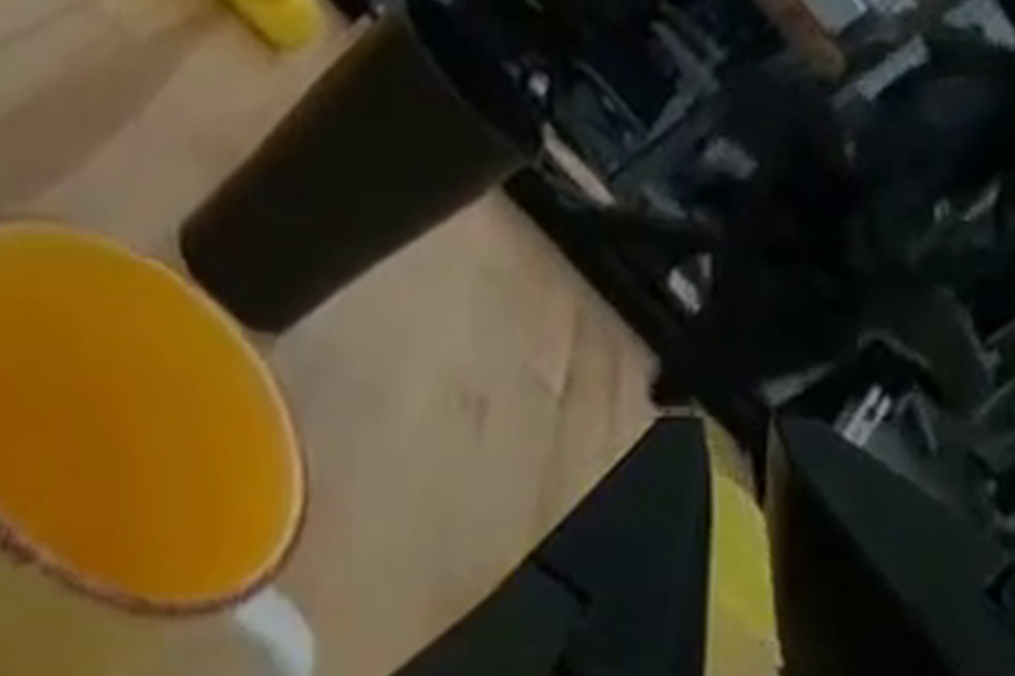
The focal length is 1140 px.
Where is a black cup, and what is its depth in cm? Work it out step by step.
Pixel: (411, 127)
Edge pixels: (302, 100), (403, 243)
Apparent size = sqrt((403 - 302)^2 + (243 - 100)^2) = 175 px
True size: about 6.3 cm
Distance = focal length * true size / apparent size = 1140 * 6.3 / 175 = 41.0 cm
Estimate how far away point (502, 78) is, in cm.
44.3
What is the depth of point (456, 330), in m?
0.582
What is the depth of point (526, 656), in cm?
6.1
